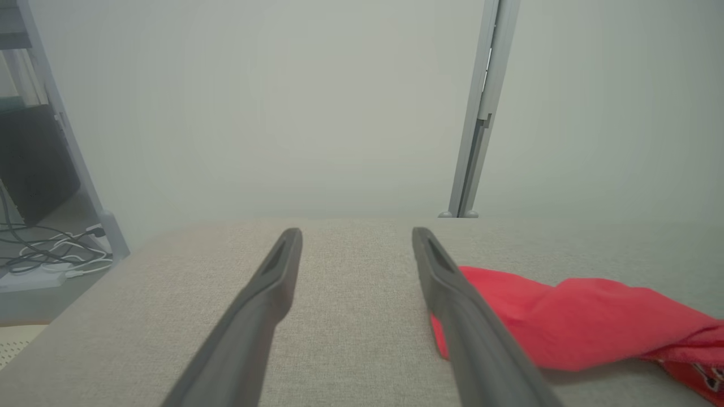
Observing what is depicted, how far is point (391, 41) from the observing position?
58.3 centimetres

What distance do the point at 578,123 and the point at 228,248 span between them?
817 mm

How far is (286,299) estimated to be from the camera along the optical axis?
82mm

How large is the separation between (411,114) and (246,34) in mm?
397

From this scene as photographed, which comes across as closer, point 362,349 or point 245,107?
point 362,349

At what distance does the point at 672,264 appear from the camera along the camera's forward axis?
0.349 meters

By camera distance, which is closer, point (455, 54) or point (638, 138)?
point (455, 54)

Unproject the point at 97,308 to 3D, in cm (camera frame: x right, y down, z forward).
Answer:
(-28.4, 9.7, 28.4)

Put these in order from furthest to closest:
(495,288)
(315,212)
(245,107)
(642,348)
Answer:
(315,212), (245,107), (495,288), (642,348)

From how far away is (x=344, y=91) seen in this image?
2.056ft

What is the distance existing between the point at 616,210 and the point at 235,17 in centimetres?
108.6

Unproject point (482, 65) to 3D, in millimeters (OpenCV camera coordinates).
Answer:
(269, -343, 610)

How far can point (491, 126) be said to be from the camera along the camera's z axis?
674 millimetres

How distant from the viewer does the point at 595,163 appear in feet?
2.312

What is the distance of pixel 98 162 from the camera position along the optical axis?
0.685 meters

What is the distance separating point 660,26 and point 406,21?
57.0cm

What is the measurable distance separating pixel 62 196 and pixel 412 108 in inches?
72.96

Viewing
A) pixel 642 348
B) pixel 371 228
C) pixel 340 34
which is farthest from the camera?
pixel 340 34

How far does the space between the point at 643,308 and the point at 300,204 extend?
2.240 ft

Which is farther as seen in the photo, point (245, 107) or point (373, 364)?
point (245, 107)

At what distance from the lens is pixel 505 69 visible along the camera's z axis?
615 millimetres

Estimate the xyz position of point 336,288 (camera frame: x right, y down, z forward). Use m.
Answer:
(-0.028, 0.076, 0.300)

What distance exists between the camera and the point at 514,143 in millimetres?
690
